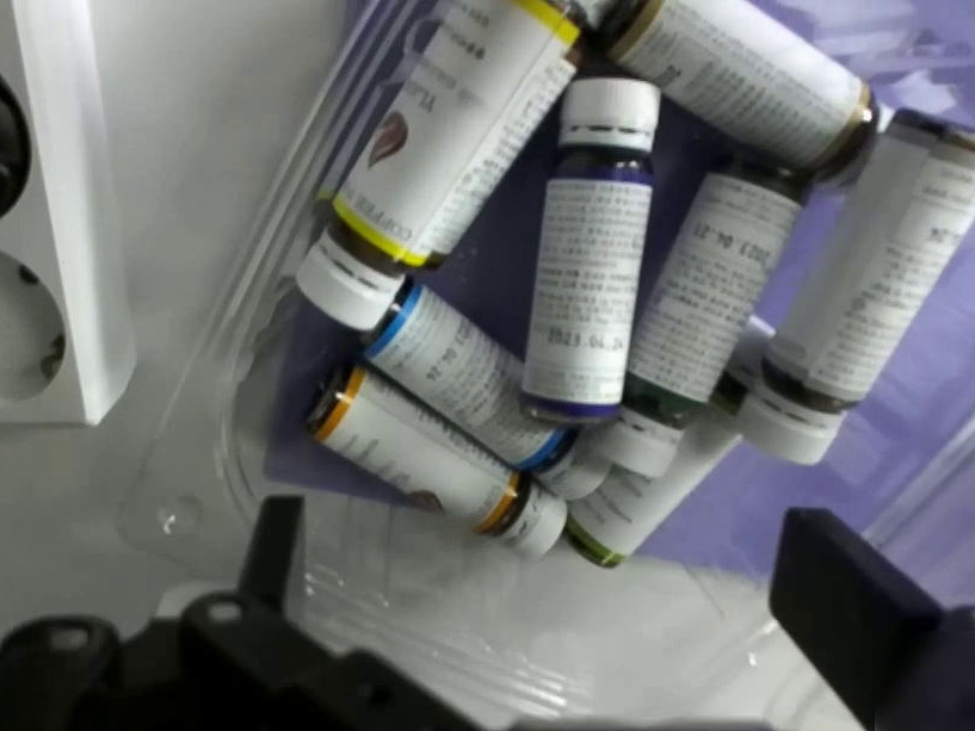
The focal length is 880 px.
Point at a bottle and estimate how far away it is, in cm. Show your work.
Pixel: (600, 183)
Opposite edges: (564, 424), (616, 78)
Apparent span = √((616 - 564)² + (424 - 78)²) = 350 px
Physical span ≈ 7.7 cm
Distance = focal length · physical span / apparent span = 880 · 7.7 / 350 = 19.4 cm
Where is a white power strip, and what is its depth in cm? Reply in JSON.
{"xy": [1, 293], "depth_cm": 21.9}
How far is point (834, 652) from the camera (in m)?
0.140
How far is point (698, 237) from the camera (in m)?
0.204
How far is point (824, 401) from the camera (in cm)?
19.9
